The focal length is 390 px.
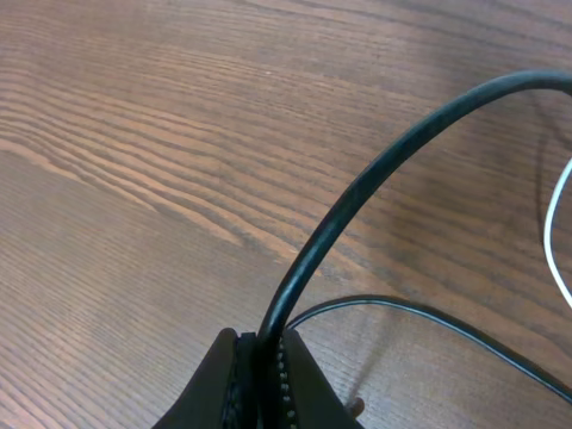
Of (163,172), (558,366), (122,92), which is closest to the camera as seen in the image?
(558,366)

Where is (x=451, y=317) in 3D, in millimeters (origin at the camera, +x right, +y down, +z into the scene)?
(96, 61, 233)

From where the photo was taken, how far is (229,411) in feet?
0.214

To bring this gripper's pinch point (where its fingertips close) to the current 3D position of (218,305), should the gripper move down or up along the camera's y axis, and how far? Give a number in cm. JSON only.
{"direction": "down", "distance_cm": 2.9}

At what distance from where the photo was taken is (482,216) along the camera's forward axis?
24.5 centimetres

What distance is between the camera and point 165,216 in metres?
0.292

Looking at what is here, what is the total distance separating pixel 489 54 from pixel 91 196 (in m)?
0.318

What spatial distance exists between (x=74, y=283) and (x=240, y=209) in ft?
0.478

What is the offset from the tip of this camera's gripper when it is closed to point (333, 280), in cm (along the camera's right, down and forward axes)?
(3.7, 0.9, 15.8)

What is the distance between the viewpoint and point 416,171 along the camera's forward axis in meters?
0.261

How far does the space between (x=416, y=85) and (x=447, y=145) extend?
5.1cm

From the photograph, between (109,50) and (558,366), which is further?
(109,50)

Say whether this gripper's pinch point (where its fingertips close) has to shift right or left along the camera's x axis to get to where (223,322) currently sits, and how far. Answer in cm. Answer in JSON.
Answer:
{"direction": "left", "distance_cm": 3.5}

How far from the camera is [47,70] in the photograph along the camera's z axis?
365 millimetres

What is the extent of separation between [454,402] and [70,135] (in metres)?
0.356

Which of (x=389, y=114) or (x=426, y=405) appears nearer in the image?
(x=426, y=405)

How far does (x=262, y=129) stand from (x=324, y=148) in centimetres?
5.1

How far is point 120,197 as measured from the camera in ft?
1.003

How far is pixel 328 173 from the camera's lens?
10.76 inches

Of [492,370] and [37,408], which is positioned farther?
[37,408]

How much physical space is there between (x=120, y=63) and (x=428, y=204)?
0.291m

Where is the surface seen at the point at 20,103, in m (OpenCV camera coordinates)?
(-0.261, -0.110, 0.361)

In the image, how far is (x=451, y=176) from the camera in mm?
255

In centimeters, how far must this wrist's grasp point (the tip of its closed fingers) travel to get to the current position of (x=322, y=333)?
15.9

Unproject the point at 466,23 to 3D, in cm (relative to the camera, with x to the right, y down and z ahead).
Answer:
(12.8, -13.6, 28.3)

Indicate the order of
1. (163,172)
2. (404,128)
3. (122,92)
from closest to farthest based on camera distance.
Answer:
(404,128) < (163,172) < (122,92)

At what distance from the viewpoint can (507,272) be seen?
23.3cm
